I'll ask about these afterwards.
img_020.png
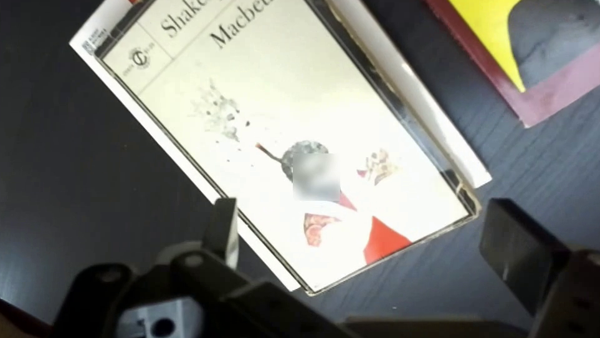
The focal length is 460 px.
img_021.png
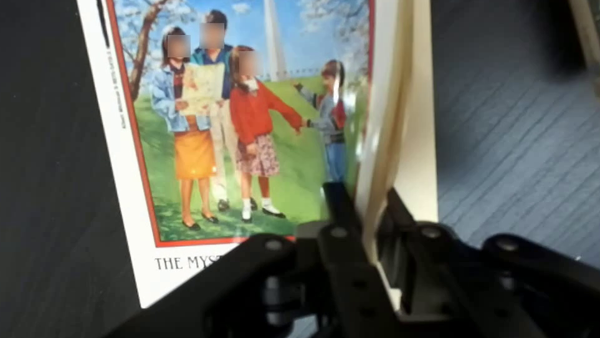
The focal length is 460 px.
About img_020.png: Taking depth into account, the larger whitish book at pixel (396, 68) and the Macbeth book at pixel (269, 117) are 7.0cm apart.
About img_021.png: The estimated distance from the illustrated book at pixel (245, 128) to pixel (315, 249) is 7.7cm.
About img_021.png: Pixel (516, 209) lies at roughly 19.1cm from the camera.
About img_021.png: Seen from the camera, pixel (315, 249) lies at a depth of 12.8cm.
